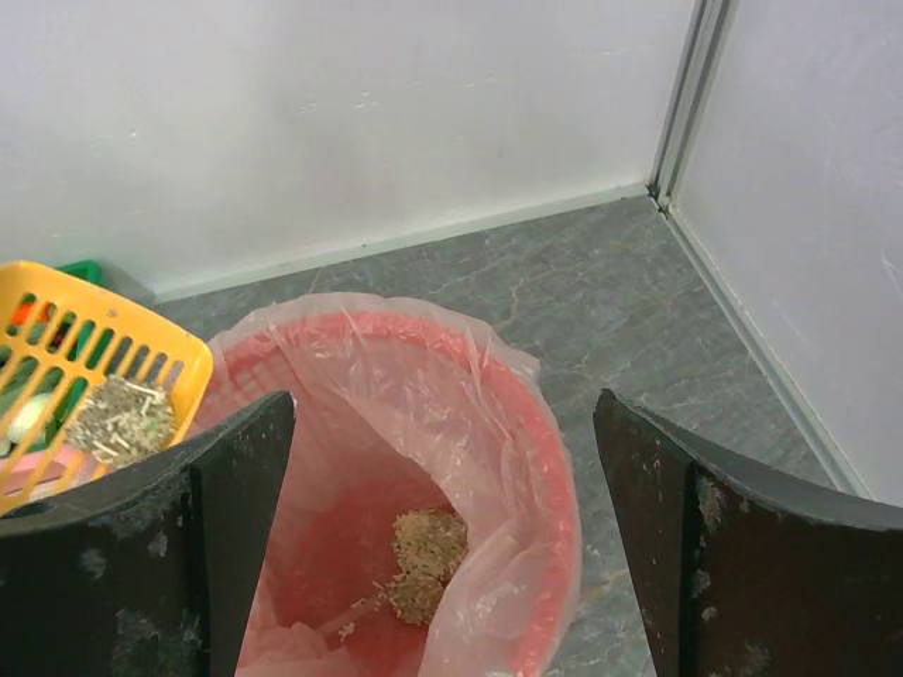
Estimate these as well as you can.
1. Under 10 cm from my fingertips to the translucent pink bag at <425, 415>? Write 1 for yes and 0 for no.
0
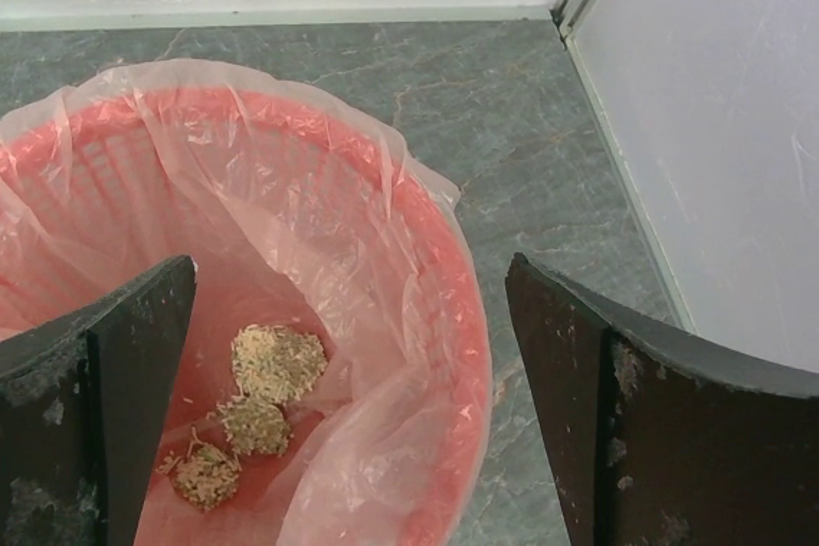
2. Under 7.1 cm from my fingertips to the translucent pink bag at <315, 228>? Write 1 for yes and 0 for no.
0
